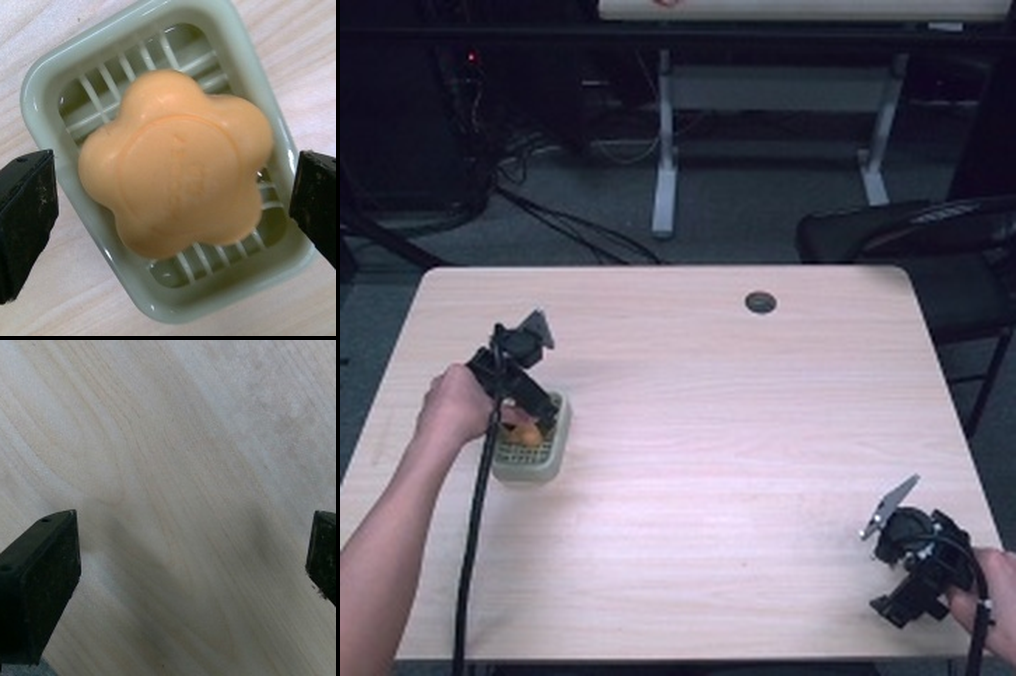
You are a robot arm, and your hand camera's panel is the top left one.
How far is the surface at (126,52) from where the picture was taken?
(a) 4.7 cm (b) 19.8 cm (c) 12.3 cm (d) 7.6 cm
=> (c)
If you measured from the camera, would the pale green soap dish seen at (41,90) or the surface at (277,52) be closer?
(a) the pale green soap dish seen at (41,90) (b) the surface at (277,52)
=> (a)
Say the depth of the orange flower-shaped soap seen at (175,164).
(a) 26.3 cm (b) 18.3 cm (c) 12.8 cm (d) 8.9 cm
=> (d)
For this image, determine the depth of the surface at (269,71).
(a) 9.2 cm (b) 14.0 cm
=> (b)
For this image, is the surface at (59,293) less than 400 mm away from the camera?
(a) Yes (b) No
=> (a)
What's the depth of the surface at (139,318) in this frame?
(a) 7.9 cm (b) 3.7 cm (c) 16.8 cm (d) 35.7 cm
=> (c)
